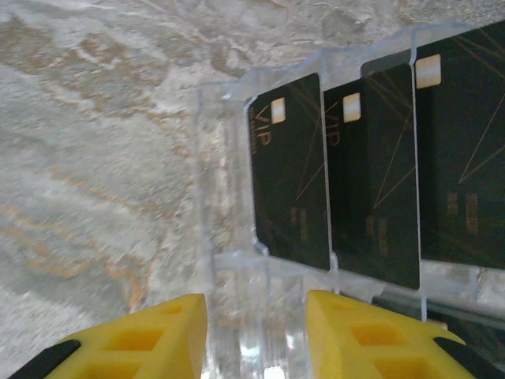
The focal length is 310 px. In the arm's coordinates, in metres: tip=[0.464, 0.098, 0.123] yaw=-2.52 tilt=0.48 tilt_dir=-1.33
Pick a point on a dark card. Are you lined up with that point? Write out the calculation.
Dark card: pixel (368, 110)
Spot straight below the gripper: (224, 247)
Error right in the image ≈ 0.053 m
Error up in the image ≈ 0.067 m
Image right, in the arm's axes = (cos(yaw), sin(yaw)) = (cos(-2.52), sin(-2.52)) = (-0.813, -0.582)
Image up, in the arm's axes = (-sin(yaw), cos(yaw)) = (0.582, -0.813)
Move = error right × image right + error up × image up = 0.053 × (-0.813, -0.582) + 0.067 × (0.582, -0.813) = (-0.004, -0.085) m
Target = tip + move = (0.464, 0.098) + (-0.004, -0.085) = (0.460, 0.013) m
Length of the move = √((-0.004)² + (-0.085)²) = 0.085 m
Lined up (within 0.02 m)? 0.085 ≥ 0.02, so no
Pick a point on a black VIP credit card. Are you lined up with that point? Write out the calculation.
Black VIP credit card: pixel (286, 140)
Spot straight below the gripper: (224, 247)
Error right in the image ≈ 0.025 m
Error up in the image ≈ 0.059 m
Image right, in the arm's axes = (cos(yaw), sin(yaw)) = (cos(-2.52), sin(-2.52)) = (-0.813, -0.582)
Image up, in the arm's axes = (-sin(yaw), cos(yaw)) = (0.582, -0.813)
Move = error right × image right + error up × image up = 0.025 × (-0.813, -0.582) + 0.059 × (0.582, -0.813) = (0.014, -0.063) m
Target = tip + move = (0.464, 0.098) + (0.014, -0.063) = (0.478, 0.035) m
Length of the move = √(0.014² + (-0.063)²) = 0.065 m
Lined up (within 0.02 m)? 0.065 ≥ 0.02, so no
